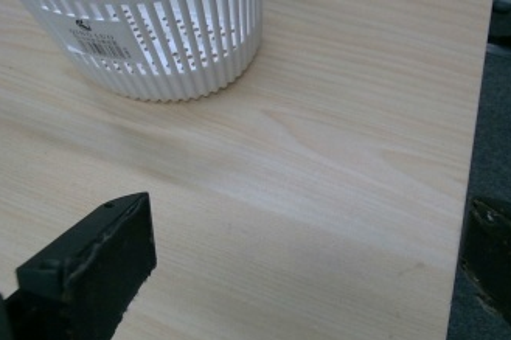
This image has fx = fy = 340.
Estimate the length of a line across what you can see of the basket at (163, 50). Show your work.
Physical size ≈ 12.8 cm
Opposite edges: (62, 50), (255, 50)
Size in the image = 255 − 62 = 193 px
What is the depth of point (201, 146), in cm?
23.3
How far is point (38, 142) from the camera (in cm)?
23.4
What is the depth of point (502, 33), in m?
1.119
